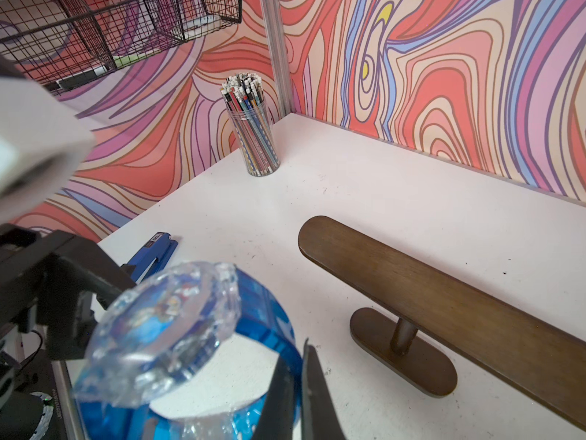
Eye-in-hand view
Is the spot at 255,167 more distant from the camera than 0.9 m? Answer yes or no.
no
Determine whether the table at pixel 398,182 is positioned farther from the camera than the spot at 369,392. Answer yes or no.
yes
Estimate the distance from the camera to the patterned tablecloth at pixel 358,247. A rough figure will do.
No patterned tablecloth in view, so I can't say.
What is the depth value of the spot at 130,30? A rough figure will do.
About 0.47 m.
